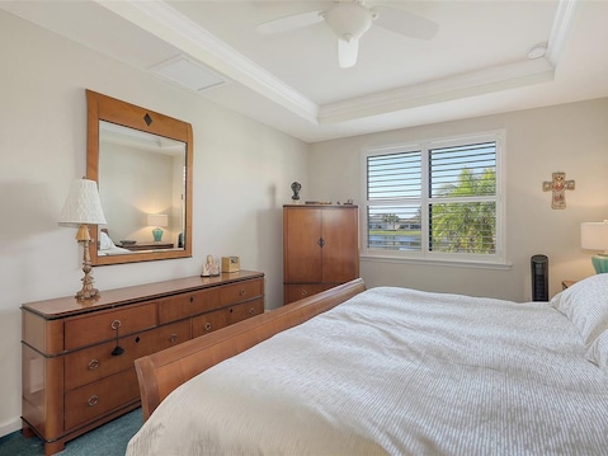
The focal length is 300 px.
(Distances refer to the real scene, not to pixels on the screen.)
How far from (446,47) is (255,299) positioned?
2728 mm

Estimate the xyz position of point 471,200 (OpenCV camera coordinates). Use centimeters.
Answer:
(196, -33, 332)

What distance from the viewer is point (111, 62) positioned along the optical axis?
247 cm

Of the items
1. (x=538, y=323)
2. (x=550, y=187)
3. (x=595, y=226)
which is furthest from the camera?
(x=550, y=187)

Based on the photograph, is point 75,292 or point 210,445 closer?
point 210,445

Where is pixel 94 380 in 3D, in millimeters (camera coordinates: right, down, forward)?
(-1197, 890, 1960)

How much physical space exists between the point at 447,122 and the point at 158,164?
3.09 meters

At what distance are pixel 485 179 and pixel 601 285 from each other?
209cm

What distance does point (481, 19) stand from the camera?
6.45ft

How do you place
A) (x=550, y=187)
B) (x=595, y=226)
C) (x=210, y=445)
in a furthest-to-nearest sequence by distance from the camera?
1. (x=550, y=187)
2. (x=595, y=226)
3. (x=210, y=445)

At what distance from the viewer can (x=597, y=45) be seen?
1845mm

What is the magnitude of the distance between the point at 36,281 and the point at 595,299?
318 cm

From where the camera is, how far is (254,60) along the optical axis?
8.87 ft

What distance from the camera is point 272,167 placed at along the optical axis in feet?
12.8

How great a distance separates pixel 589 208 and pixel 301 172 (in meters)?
3.37

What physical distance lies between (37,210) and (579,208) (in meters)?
4.41

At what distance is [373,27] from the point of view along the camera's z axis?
2139 millimetres

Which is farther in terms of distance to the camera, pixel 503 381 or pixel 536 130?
pixel 536 130

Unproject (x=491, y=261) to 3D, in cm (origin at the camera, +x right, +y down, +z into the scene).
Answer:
(211, 37, 316)

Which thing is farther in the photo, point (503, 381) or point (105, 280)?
point (105, 280)

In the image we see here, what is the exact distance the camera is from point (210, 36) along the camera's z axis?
239 cm

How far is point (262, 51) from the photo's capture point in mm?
2554

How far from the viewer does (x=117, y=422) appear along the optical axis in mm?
2059
